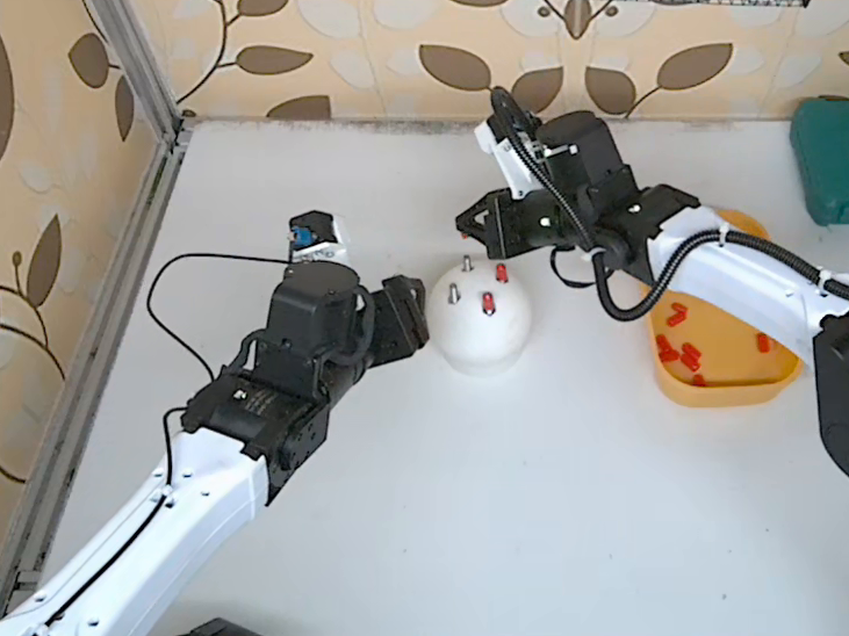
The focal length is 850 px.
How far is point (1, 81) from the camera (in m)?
0.912
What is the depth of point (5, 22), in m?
0.890
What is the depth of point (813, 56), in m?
1.176
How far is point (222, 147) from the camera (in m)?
1.218
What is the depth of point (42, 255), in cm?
96.4
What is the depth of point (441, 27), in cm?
114.0
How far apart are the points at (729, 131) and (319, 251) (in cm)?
70.0
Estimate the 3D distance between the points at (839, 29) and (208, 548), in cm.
97.9
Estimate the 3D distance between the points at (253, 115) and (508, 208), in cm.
58.4
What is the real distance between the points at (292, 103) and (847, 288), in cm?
88.5
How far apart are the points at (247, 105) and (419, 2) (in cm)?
32.5
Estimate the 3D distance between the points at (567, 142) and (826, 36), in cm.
57.2
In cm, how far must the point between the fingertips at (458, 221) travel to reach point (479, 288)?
7.9
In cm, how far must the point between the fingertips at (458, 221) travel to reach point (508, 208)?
10.7
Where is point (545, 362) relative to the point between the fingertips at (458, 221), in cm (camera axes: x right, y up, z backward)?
9.6, -16.5, -6.2
